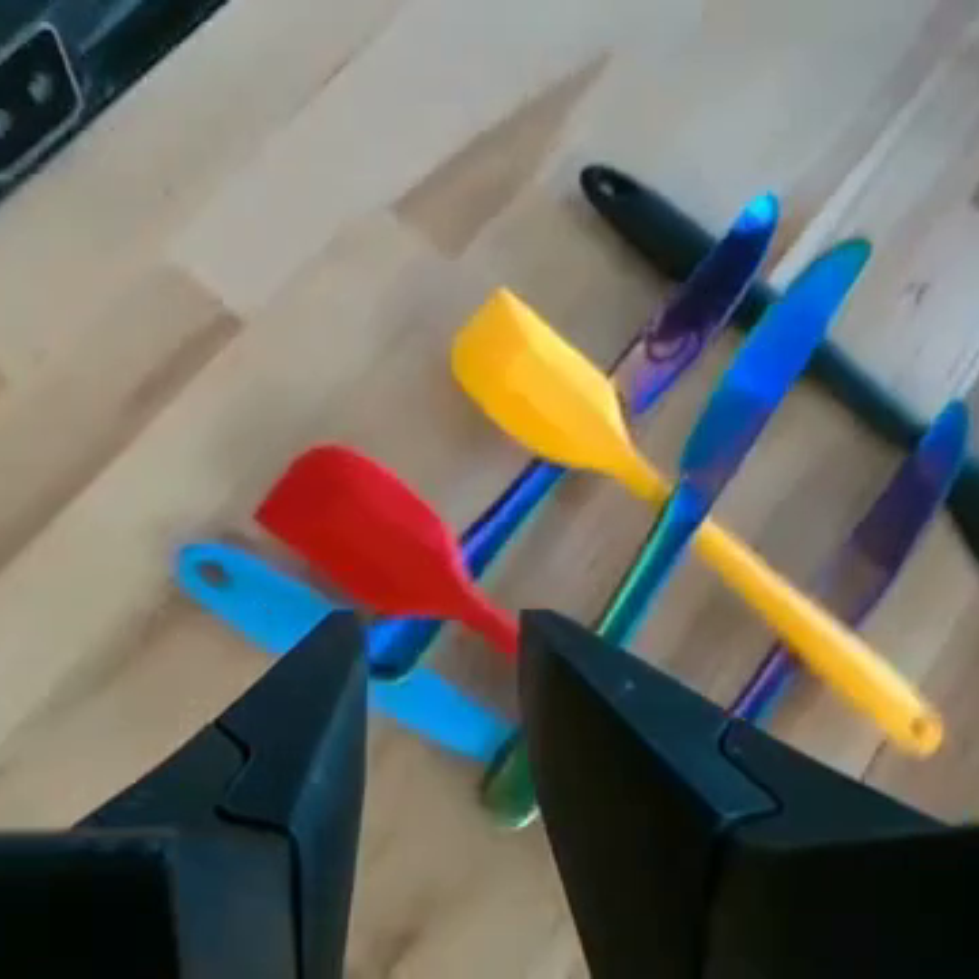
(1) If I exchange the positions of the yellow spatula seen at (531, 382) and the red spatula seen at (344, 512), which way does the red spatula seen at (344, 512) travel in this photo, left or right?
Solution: Right
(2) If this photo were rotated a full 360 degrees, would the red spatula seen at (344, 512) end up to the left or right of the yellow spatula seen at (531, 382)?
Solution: Left
